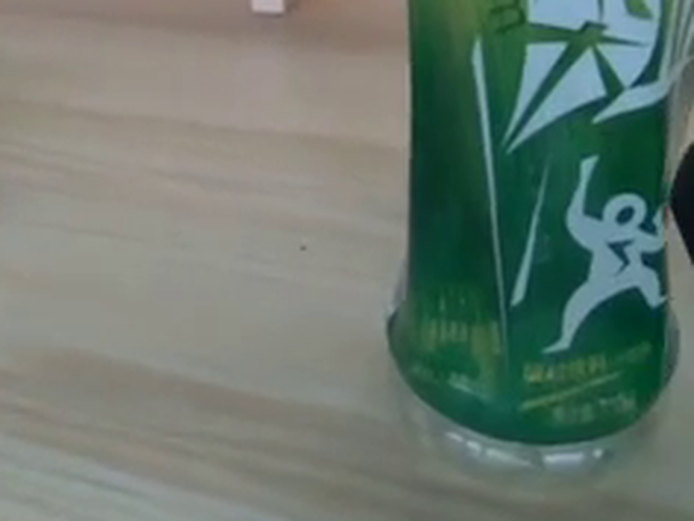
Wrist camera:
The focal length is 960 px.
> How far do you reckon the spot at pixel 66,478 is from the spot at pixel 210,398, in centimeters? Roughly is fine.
5 cm
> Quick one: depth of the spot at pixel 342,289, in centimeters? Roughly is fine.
32 cm
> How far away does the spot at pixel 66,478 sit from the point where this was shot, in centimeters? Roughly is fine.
26 cm
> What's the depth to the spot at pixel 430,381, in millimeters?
240 mm
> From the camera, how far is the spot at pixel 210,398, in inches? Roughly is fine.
11 in
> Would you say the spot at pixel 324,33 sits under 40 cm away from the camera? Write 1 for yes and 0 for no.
0
